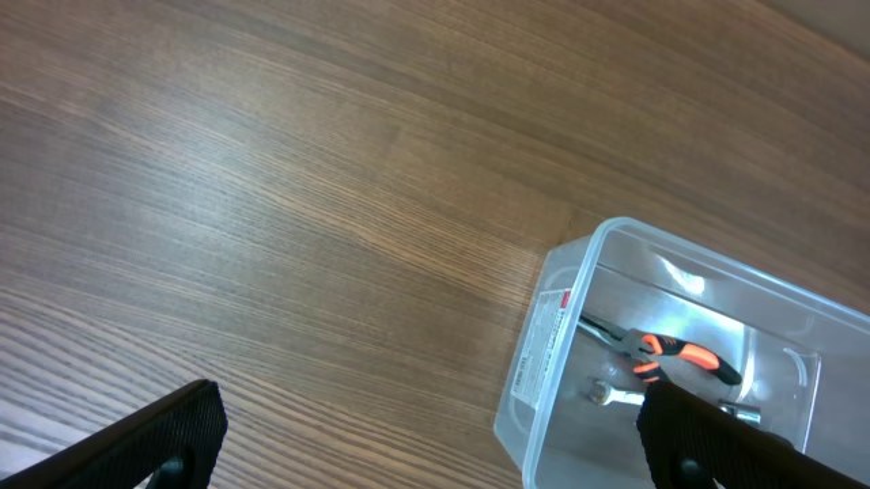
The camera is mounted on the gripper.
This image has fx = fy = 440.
**Approach-axis distance from fingertips to the black-and-orange handle @ (x=669, y=347), please.
1) 22 centimeters 2) 14 centimeters**
1)

**Sideways distance, fingertips to the black-and-orange handle @ (x=669, y=347)?
1) left 20 centimeters 2) right 20 centimeters**
2)

